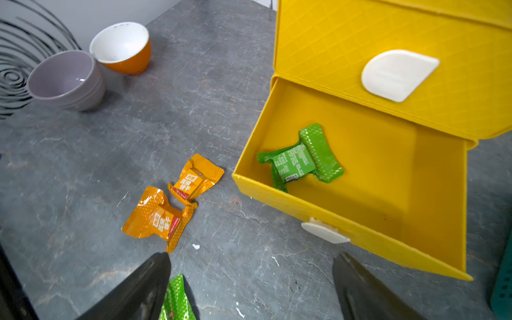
How far does the TCP still need to travel forward to reach the level of the green packet at (308, 157)? In inches, please. Leave out the unit. Answer: 4.8
In this wrist-cam shot, is the green packet at (308, 157) on the left or the right side of the fingers? Answer: right
